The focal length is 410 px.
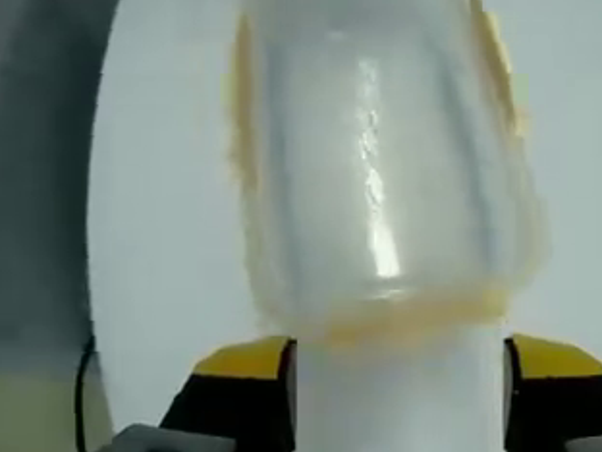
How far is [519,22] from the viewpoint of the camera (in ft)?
0.713

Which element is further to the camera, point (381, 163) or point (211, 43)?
point (211, 43)

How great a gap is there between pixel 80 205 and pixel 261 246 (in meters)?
0.166

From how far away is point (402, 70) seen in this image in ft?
0.741

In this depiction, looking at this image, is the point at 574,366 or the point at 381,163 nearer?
the point at 574,366

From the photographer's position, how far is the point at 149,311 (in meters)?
0.228

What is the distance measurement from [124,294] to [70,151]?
5.28 inches

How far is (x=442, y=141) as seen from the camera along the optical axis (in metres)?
0.214

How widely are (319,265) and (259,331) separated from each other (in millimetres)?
49

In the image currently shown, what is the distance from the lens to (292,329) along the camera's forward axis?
0.212 m

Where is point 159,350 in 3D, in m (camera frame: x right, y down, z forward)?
(-0.085, 0.075, 0.223)

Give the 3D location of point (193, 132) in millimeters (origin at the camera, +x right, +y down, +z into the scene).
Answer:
(-68, -55, 243)

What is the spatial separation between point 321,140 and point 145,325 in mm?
151

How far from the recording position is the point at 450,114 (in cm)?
21.6

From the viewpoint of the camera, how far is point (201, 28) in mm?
258

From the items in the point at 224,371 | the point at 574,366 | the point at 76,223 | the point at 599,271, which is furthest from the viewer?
the point at 76,223

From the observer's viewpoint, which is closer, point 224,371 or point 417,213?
point 224,371

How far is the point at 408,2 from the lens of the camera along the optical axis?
9.21 inches

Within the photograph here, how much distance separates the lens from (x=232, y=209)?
0.229 metres

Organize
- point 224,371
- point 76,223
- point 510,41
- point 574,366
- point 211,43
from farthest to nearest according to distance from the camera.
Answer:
point 76,223 → point 211,43 → point 510,41 → point 224,371 → point 574,366

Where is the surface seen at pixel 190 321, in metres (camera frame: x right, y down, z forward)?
(-0.064, 0.055, 0.223)

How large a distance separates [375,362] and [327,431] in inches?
1.87
